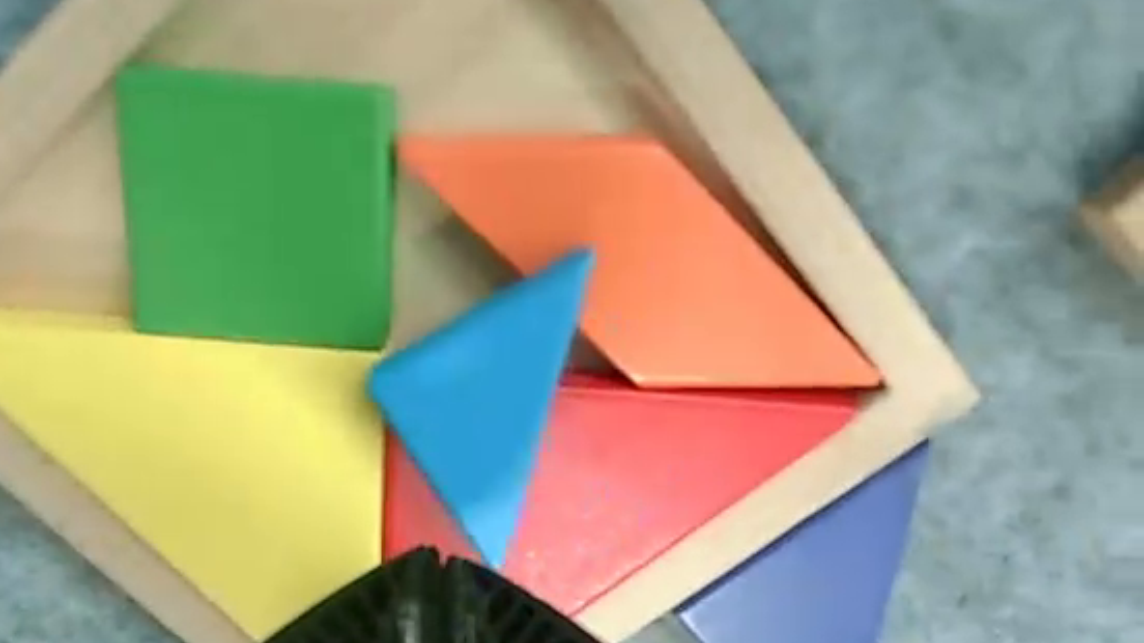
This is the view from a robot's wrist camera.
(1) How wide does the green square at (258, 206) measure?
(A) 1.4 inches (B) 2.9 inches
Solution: (A) 1.4 inches
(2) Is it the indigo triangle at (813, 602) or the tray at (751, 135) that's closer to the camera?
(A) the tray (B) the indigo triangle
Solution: (A) the tray
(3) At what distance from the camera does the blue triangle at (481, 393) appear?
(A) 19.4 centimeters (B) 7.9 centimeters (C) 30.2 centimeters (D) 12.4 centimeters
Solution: (D) 12.4 centimeters
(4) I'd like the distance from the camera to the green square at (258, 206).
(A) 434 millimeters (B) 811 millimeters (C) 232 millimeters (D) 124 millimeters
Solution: (D) 124 millimeters
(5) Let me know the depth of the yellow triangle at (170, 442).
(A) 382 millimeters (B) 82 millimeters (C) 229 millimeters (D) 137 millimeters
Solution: (D) 137 millimeters
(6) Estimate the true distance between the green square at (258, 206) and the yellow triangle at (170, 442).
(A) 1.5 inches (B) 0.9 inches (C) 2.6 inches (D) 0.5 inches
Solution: (A) 1.5 inches
